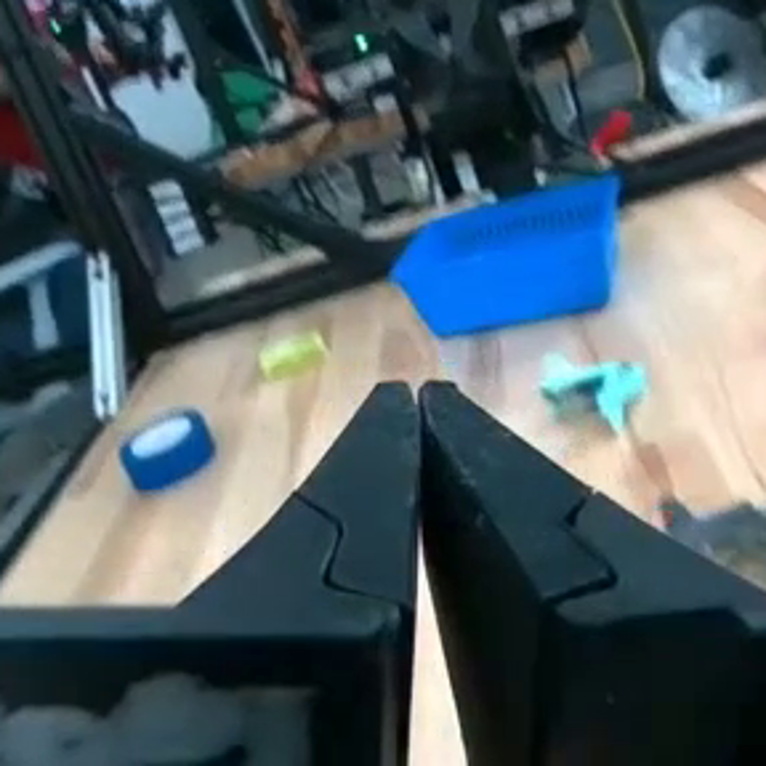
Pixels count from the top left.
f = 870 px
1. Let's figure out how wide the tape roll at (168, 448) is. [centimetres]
Looks like 5.9 cm.
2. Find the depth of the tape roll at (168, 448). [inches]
Roughly 21.7 in.
